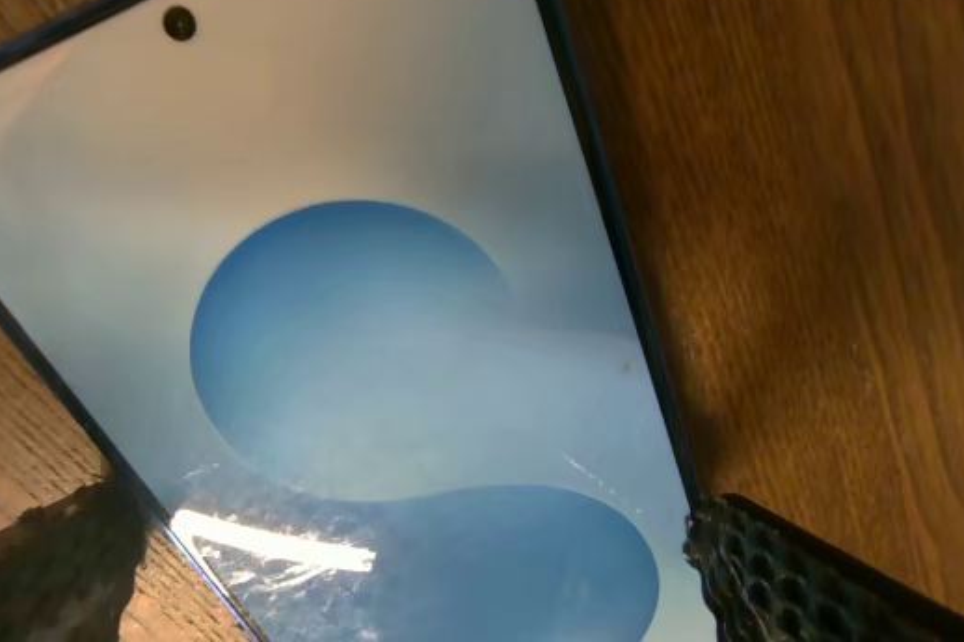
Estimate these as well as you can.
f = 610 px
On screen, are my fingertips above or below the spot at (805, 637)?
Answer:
above
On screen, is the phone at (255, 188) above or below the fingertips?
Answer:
above
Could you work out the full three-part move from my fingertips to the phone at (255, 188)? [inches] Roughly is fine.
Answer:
left by 1 in, then up by 2 in, then forward by 0 in
